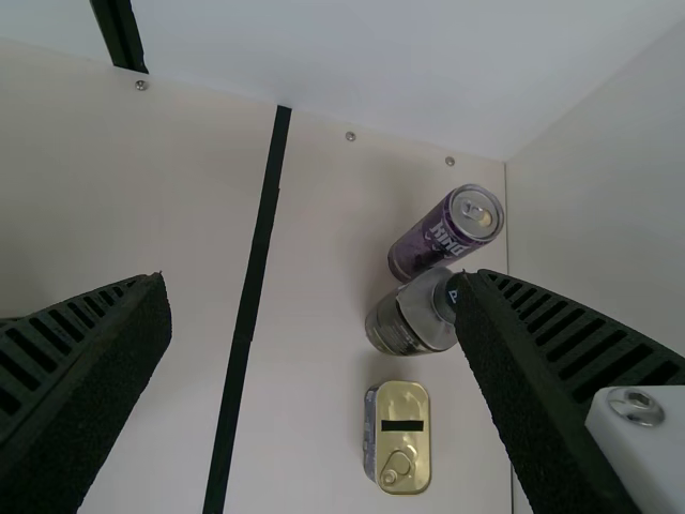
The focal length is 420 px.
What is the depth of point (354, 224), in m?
0.504
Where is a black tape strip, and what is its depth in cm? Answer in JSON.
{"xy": [115, 16], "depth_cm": 42.7}
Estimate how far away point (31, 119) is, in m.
0.447
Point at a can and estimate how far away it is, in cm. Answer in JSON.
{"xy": [467, 220], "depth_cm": 36.3}
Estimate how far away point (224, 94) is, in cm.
51.4
